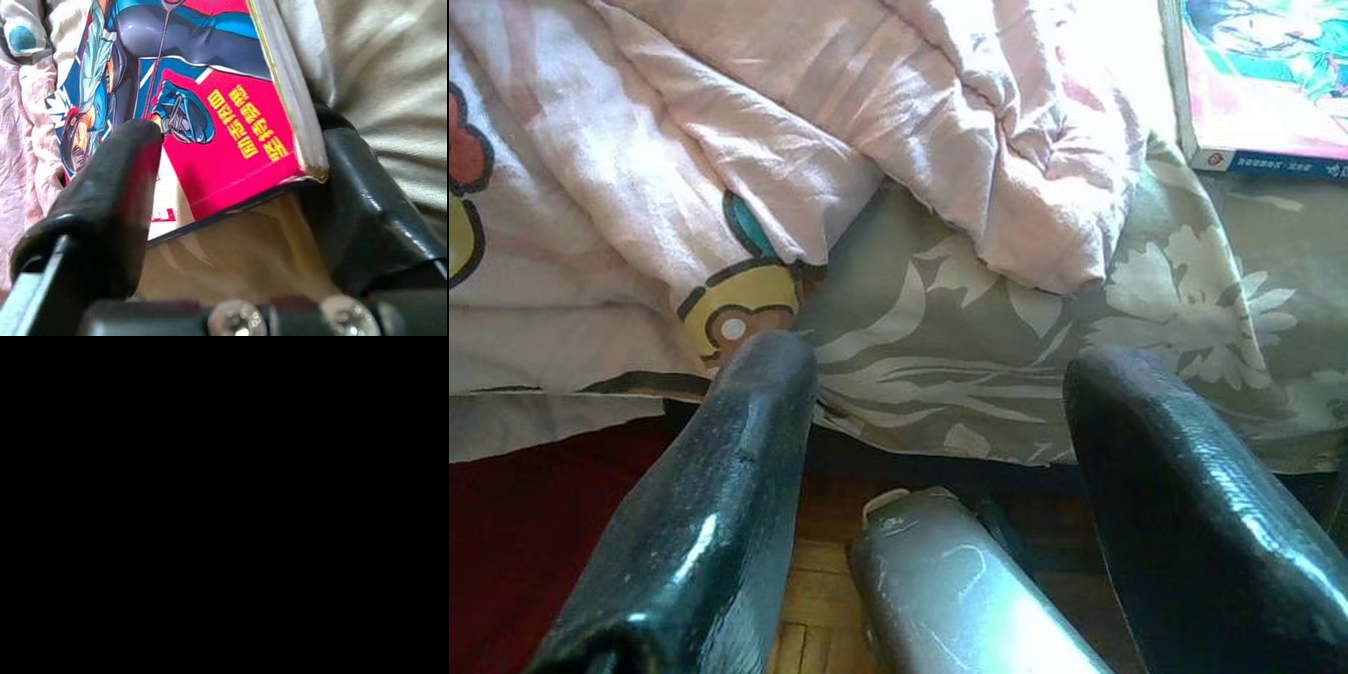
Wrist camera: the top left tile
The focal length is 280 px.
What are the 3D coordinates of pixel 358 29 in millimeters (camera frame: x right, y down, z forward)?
(34, -34, 70)

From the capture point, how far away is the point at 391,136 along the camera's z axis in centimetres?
7.1

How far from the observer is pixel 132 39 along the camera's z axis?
5.54 inches

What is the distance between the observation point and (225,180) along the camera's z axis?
0.090 m

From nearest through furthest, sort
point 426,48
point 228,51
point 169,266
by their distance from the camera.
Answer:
point 426,48 < point 228,51 < point 169,266

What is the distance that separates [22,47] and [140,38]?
0.228 meters

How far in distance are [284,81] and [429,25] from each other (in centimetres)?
3.3

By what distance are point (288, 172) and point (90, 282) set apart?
0.051 metres

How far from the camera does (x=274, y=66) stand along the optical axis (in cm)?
7.4

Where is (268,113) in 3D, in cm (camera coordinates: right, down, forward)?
(1.3, -1.4, 7.6)

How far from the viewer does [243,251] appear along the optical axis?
4.56 inches

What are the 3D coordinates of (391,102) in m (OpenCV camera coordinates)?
(0.043, -0.016, 0.069)

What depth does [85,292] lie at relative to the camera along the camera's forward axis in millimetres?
61

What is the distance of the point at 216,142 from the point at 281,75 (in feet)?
0.103

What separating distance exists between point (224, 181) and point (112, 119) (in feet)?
0.336

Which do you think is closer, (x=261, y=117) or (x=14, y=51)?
(x=261, y=117)

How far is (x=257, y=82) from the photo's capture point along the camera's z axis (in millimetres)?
80

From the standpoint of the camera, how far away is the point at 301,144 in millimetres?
66

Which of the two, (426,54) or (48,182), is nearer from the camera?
(426,54)

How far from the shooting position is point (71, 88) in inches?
8.72

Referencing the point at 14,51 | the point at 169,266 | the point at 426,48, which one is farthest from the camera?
the point at 14,51

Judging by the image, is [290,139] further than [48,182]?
No

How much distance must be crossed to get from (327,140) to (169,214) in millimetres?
69
